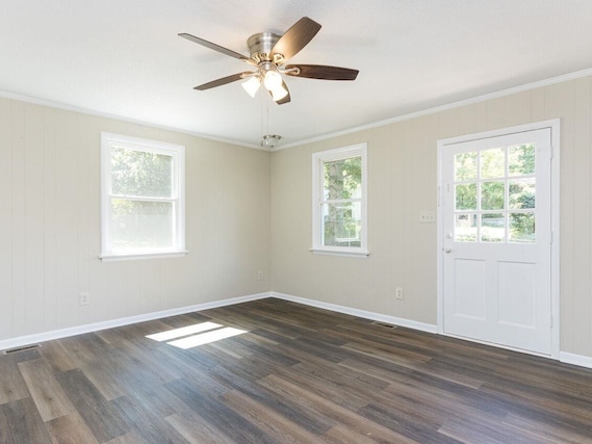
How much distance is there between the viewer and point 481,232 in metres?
3.45

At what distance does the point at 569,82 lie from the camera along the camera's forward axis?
2949mm

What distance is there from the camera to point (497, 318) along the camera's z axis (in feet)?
11.0

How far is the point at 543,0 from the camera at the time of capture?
6.35 ft

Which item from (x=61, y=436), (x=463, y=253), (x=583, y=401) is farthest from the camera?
(x=463, y=253)

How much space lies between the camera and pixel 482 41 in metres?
2.34

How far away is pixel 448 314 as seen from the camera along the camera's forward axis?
366 centimetres

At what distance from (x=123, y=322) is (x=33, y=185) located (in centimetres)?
174

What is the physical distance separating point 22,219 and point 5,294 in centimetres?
72

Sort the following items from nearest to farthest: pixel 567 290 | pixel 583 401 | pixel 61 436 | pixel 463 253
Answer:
pixel 61 436 < pixel 583 401 < pixel 567 290 < pixel 463 253

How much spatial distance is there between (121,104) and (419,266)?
3616mm

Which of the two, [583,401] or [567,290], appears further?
[567,290]

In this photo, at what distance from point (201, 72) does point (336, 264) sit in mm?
2930

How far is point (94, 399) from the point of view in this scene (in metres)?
2.27

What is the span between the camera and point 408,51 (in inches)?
97.7

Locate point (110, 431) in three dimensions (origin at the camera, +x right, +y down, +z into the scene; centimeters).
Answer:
(-106, 119, 193)

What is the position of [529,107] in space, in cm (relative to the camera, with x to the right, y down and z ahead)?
(208, -102, 314)

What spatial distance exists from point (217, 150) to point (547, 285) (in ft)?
13.4

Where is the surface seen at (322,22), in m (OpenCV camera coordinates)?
(0.16, -1.22, 2.12)

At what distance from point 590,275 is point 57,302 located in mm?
4894

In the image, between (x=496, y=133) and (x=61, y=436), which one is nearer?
(x=61, y=436)

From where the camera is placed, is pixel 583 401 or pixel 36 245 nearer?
pixel 583 401

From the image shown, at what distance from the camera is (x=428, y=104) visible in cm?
360
